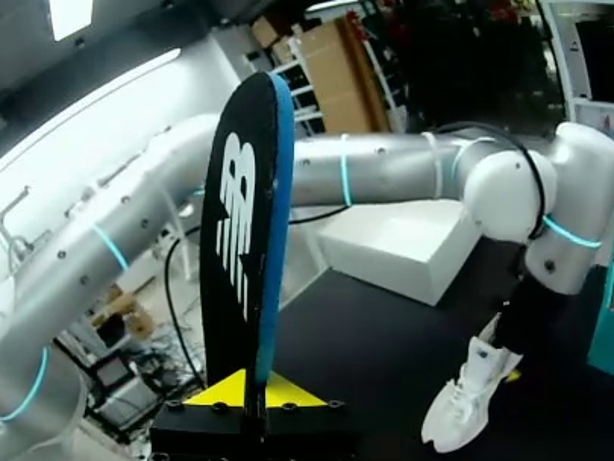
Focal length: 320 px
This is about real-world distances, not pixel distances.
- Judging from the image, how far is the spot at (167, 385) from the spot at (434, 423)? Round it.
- The distance of the spot at (167, 385) from the spot at (434, 423) is about 182 cm.
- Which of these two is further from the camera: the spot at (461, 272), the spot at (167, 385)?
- In this photo, of the spot at (461, 272) and the spot at (167, 385), the more distant one is the spot at (167, 385).
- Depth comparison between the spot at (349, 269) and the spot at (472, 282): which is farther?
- Out of the spot at (349, 269) and the spot at (472, 282), the one further from the camera is the spot at (349, 269).
